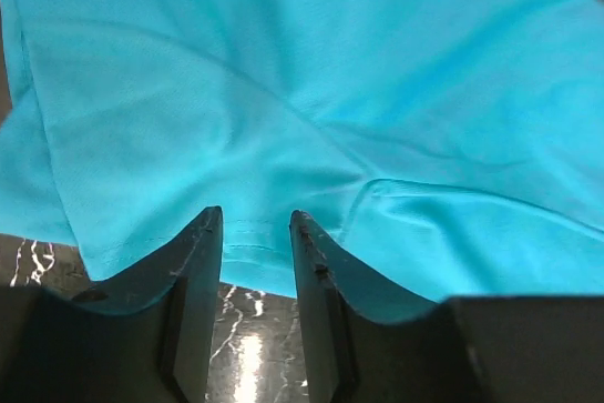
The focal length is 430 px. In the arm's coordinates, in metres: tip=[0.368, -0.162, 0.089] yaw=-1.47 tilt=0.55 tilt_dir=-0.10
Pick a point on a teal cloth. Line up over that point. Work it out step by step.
Teal cloth: pixel (264, 57)
Where the gripper would land: (241, 162)
Error right in the image ≈ 0.011 m
Error up in the image ≈ 0.050 m
Image right, in the arm's axes = (cos(yaw), sin(yaw)) = (cos(-1.47), sin(-1.47)) = (0.101, -0.995)
Image up, in the arm's axes = (-sin(yaw), cos(yaw)) = (0.995, 0.101)
Move = error right × image right + error up × image up = 0.011 × (0.101, -0.995) + 0.050 × (0.995, 0.101) = (0.051, -0.006) m
Goal = tip + move = (0.368, -0.162) + (0.051, -0.006) = (0.419, -0.168) m
Distance to move = √(0.051² + (-0.006)²) = 0.051 m
Lined up already (within 0.02 m)? 0.051 ≥ 0.02, so no
